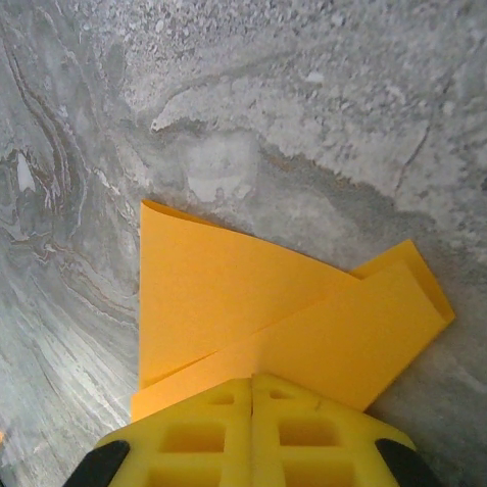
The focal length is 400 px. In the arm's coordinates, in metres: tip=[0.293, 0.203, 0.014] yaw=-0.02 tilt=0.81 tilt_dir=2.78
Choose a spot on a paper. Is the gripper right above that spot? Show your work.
Paper: pixel (258, 307)
Where the gripper would land: (260, 391)
Offset right in the image ≈ 0.002 m
Offset up in the image ≈ 0.022 m
Image right, in the arm's axes = (cos(yaw), sin(yaw)) = (cos(-0.02), sin(-0.02)) = (1.000, -0.020)
Image up, in the arm's axes = (-sin(yaw), cos(yaw)) = (0.020, 1.000)
Move = offset right × image right + offset up × image up = 0.002 × (1.000, -0.020) + 0.022 × (0.020, 1.000) = (0.002, 0.022) m
New position = tip + move = (0.293, 0.203) + (0.002, 0.022) = (0.295, 0.225) m
Length of the move = √(0.002² + 0.022²) = 0.022 m
Lined up (within 0.02 m)? 0.022 ≥ 0.02, so no
